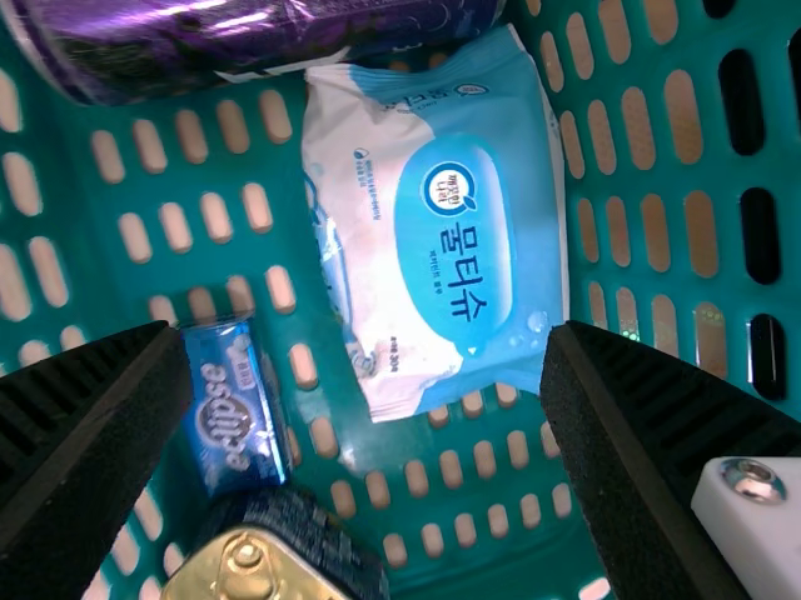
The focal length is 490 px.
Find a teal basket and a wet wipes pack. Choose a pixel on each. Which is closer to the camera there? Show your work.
Teal basket: pixel (159, 209), depth ~ 20.7 cm
Wet wipes pack: pixel (434, 168), depth ~ 18.1 cm
Depths: 18.1 < 20.7
Closer to the camera: wet wipes pack
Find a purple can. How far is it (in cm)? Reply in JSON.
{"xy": [104, 50], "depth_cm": 15.4}
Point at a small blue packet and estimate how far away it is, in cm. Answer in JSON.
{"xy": [234, 424], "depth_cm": 20.5}
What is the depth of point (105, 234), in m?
0.204
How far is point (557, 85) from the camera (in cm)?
18.4
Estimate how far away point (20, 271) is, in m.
0.164
